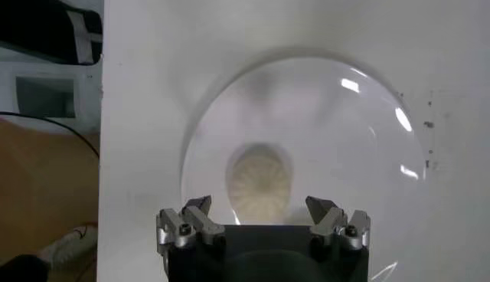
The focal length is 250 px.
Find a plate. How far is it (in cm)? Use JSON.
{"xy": [344, 130], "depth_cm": 33.7}
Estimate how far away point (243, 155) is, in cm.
32.4
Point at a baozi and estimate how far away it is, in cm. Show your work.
Pixel: (261, 184)
Opposite edges: (227, 184), (290, 184)
Span in the image = 290 − 227 = 63 px
Actual span ≈ 8.4 cm
Depth = focal length × actual span / span in the image = 250 × 8.4 / 63 = 33.3 cm
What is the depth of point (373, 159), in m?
0.343
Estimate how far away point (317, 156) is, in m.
0.336
